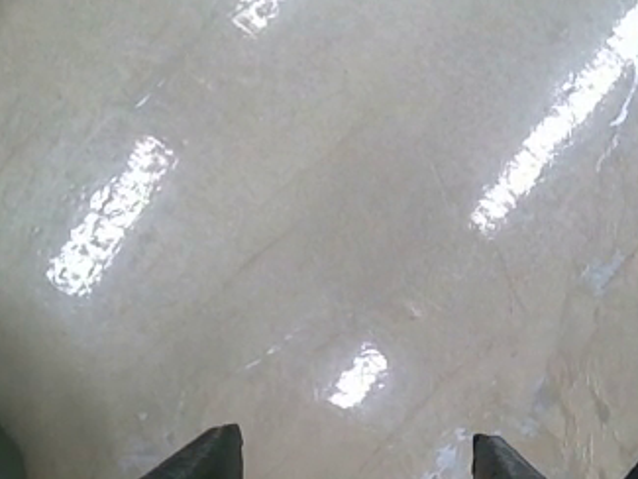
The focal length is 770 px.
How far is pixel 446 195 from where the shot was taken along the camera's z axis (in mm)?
296

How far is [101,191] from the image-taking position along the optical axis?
294 millimetres

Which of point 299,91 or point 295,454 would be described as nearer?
point 299,91

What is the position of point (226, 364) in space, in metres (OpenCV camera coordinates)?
(-0.036, 0.050, 0.305)

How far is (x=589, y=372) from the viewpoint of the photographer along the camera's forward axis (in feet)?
1.011

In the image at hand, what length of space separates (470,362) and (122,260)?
14.2 cm

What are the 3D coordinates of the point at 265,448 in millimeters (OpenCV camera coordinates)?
(-22, 86, 311)

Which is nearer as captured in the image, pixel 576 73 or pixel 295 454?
pixel 576 73

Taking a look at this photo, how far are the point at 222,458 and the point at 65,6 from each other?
0.207 metres

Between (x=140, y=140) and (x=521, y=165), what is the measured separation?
0.143 meters

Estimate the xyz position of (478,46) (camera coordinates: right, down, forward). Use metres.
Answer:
(0.059, -0.071, 0.287)

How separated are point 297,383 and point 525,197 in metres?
0.117

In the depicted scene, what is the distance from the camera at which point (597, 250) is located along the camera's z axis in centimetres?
30.0

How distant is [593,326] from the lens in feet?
1.001

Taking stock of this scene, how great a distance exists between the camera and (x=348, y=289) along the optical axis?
0.301 m

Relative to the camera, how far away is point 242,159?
0.961ft

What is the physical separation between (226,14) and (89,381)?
5.83 inches

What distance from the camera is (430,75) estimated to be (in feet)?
0.948

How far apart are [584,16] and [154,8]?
15.6 centimetres

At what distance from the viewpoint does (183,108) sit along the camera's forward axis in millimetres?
290

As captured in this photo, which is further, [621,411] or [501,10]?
[621,411]
